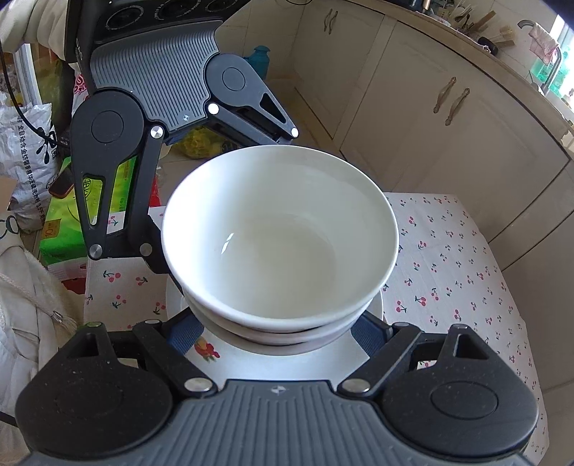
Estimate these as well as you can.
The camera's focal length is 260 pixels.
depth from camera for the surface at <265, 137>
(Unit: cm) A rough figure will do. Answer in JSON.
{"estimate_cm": 17}
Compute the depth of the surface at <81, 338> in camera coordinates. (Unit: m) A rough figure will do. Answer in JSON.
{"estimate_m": 0.07}
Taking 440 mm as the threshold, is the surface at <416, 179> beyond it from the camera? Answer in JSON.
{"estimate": true}
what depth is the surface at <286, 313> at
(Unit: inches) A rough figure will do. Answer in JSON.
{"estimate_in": 5}
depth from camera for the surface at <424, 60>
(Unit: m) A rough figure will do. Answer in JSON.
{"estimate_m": 0.59}
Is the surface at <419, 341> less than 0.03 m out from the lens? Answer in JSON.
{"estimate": false}
